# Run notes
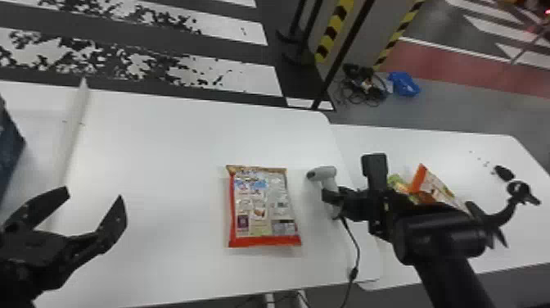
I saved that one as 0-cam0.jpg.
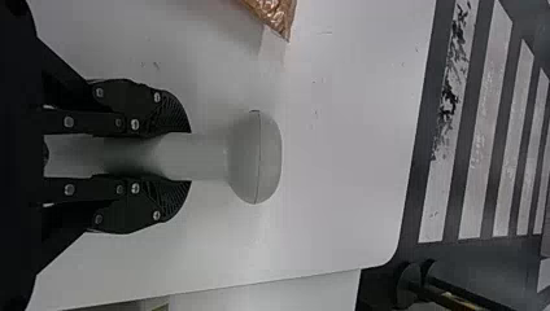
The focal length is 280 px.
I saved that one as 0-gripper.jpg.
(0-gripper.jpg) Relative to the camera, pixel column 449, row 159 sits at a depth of 2.2 meters.
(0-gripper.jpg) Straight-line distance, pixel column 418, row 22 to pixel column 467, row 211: 2.7 meters.
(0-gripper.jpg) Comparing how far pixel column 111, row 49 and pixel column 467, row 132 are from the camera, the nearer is pixel column 111, row 49.
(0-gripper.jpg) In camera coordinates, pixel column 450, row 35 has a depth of 2.1 meters.
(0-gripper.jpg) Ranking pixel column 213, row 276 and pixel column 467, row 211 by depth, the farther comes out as pixel column 467, row 211.
